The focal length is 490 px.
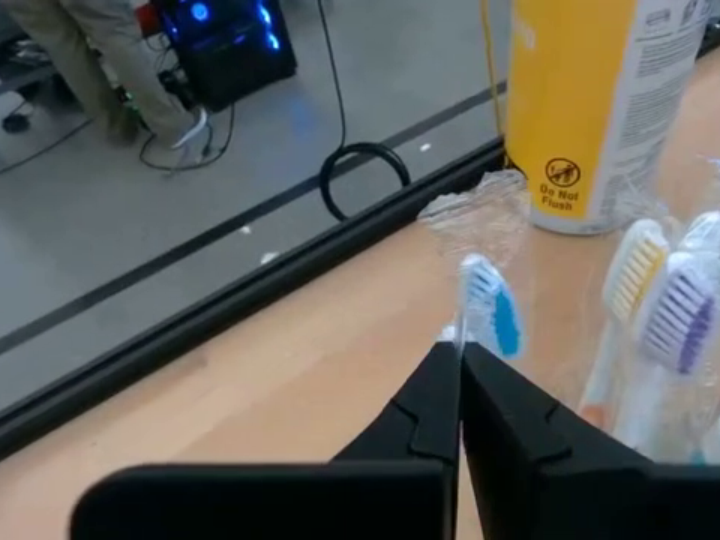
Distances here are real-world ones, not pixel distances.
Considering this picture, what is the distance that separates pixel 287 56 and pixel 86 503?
245.2 cm

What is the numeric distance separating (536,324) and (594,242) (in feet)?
0.260

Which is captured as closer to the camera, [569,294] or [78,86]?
[569,294]

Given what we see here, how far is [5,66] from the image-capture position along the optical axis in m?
2.267

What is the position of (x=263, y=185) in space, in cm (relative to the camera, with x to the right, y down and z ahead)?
(-33.2, -29.5, 173.7)

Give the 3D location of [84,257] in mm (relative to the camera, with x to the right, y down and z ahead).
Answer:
(-899, -41, 1689)

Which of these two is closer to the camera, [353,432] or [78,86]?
[353,432]

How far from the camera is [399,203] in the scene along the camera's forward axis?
364mm

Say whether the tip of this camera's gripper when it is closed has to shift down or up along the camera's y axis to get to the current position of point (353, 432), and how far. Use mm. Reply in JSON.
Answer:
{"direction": "down", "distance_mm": 71}

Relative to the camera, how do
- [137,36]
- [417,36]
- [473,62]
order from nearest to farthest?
[137,36], [473,62], [417,36]

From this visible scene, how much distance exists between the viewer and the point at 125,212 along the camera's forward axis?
1794 millimetres

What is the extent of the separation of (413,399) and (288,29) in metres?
2.668

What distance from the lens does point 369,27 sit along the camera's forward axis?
2.313m

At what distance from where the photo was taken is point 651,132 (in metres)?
0.286

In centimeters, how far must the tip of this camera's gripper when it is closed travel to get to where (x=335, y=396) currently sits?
19.2

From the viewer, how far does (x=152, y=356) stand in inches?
12.70

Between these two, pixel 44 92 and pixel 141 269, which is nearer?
pixel 141 269

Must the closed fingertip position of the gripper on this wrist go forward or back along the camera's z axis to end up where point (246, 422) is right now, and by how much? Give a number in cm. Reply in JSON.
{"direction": "forward", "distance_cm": 18.3}

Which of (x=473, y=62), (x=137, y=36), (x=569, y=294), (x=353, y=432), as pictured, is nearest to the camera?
(x=353, y=432)

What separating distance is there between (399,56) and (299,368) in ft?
6.783

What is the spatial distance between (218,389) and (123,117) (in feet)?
6.852

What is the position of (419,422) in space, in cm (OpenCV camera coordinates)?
(0.8, 2.2, 6.8)

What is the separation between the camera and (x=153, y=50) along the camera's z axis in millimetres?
2183

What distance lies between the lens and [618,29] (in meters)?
0.234

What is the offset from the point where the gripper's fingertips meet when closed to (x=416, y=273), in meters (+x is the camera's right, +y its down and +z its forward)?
(0.018, -0.017, 0.224)

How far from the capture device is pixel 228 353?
0.322 meters

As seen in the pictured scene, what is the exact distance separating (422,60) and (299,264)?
77.14 inches
